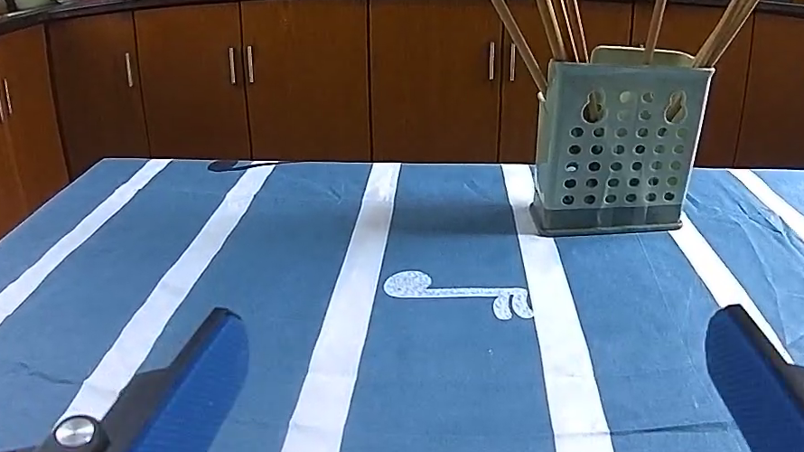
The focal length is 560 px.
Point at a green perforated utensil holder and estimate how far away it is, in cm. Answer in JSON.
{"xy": [619, 123], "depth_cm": 40.8}
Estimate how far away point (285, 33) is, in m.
1.472
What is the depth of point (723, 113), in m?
1.639
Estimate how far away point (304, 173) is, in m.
0.533
